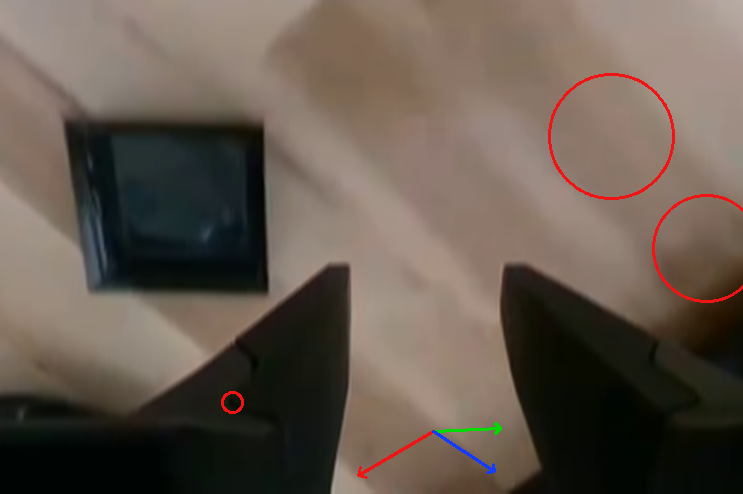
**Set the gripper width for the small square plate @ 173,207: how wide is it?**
67 millimetres.

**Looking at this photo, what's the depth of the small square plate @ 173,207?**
216 millimetres.

